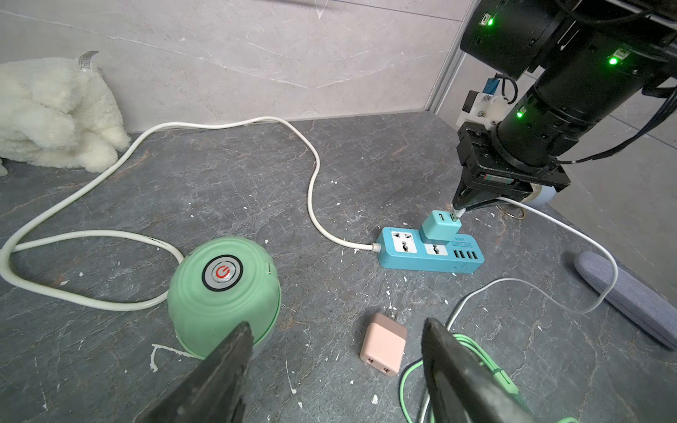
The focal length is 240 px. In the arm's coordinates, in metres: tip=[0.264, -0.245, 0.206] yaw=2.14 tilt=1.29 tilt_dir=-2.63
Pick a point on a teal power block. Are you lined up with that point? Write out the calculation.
Teal power block: at (405, 253)
Going straight down, the gripper lands at: (300, 414)
Offset right in the image: about 0.129 m
Offset up in the image: about 0.167 m
Image right, in the arm's axes = (cos(yaw), sin(yaw)) = (cos(2.14), sin(2.14)) = (-0.539, 0.842)
Image up, in the arm's axes = (-sin(yaw), cos(yaw)) = (-0.842, -0.539)
Move = offset right * image right + offset up * image up = 0.129 * (-0.539, 0.842) + 0.167 * (-0.842, -0.539) = (-0.210, 0.019) m
New position = tip + move = (0.264, -0.245) + (-0.210, 0.019) = (0.054, -0.226) m
Length of the move = sqrt((-0.210)^2 + 0.019^2) = 0.211 m
Lined up (within 0.02 m)? 0.211 >= 0.02, so no
